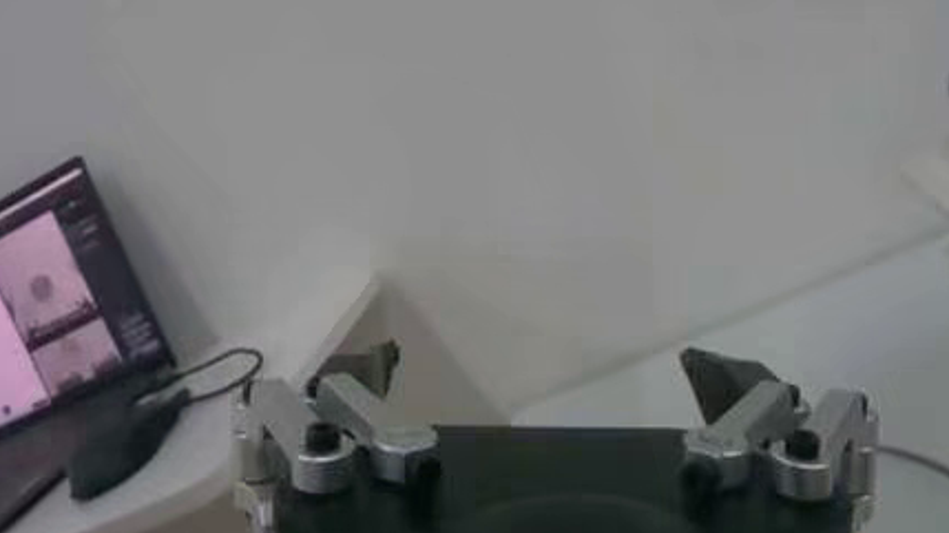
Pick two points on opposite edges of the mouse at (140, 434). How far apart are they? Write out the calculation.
Real span ≈ 11.4 cm
Endpoints: (70, 481), (189, 402)
Span in the image = √((189 - 70)² + (481 - 402)²) = 143 px
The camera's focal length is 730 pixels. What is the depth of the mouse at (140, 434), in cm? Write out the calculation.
Depth = focal length · real span / span in the image = 730 · 11.4 / 143 = 58.2 cm
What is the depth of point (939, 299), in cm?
60.5
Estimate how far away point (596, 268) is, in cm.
75.1
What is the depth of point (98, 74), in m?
0.786
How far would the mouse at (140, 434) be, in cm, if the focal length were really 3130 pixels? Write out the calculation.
Depth = focal length · real span / span in the image = 3130 · 11.4 / 143 = 249.5 cm
